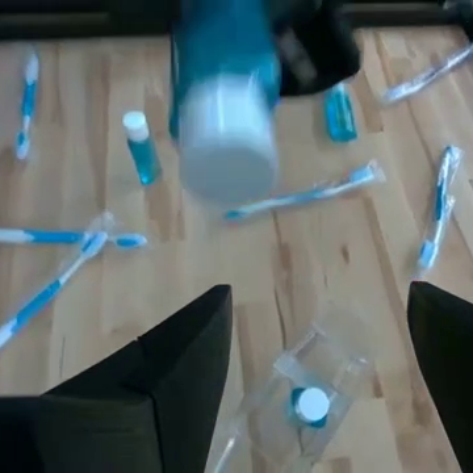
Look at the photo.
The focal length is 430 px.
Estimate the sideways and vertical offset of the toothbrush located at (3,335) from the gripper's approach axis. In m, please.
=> 0.278 metres to the left, 0.175 metres down
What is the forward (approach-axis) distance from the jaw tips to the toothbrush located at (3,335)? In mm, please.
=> 243 millimetres
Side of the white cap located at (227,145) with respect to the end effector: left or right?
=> Left
